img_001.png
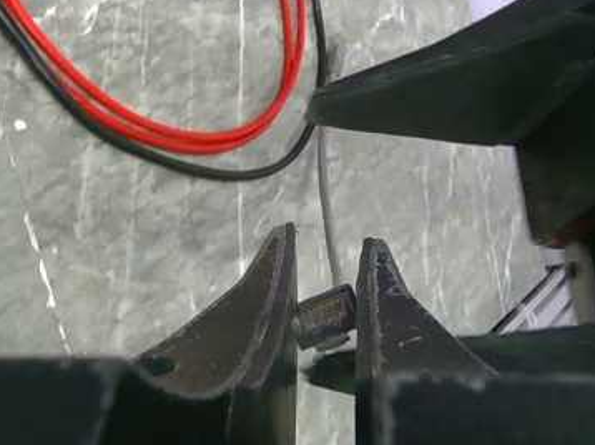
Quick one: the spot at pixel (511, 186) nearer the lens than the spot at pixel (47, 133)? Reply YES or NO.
NO
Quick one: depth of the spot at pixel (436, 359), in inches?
3.1 inches
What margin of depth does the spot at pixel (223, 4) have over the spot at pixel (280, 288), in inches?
12.9 inches
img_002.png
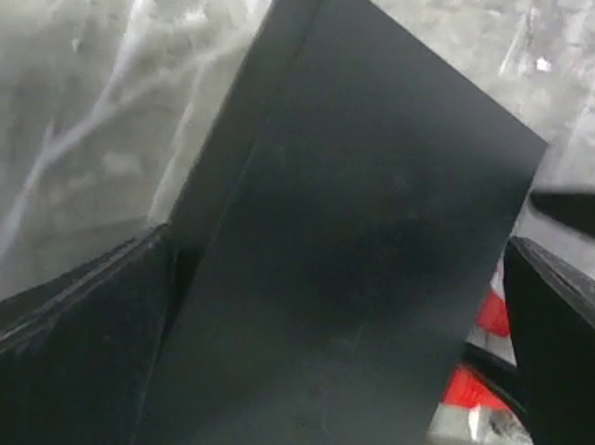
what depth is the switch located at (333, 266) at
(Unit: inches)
6.6 inches
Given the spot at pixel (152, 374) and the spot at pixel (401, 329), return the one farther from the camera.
the spot at pixel (401, 329)
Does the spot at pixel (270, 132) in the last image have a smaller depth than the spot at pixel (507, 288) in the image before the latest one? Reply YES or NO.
YES
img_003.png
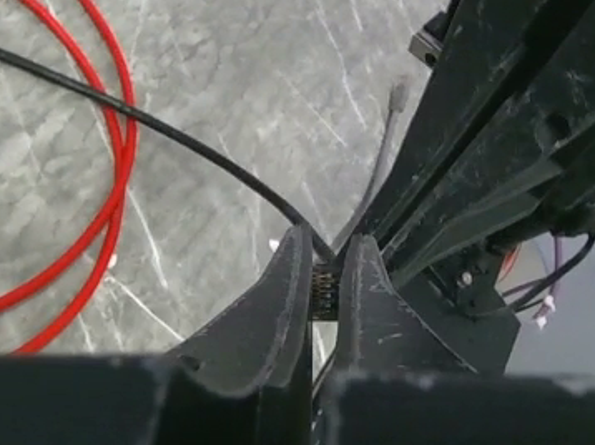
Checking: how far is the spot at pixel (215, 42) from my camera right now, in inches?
17.6 inches
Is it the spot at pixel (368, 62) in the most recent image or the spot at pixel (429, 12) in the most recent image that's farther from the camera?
the spot at pixel (429, 12) in the most recent image
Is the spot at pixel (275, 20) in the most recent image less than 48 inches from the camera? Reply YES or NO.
YES
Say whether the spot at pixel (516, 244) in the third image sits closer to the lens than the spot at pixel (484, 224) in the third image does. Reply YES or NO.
NO
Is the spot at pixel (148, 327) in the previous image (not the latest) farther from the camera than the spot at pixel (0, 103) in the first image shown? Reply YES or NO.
NO
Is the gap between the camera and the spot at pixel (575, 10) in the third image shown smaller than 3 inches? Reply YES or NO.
NO
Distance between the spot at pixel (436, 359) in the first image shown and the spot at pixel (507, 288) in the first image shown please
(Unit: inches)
25.1 inches
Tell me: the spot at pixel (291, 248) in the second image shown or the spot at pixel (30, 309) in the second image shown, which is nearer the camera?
the spot at pixel (30, 309) in the second image shown
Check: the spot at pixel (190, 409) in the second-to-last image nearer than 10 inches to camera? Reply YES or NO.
YES
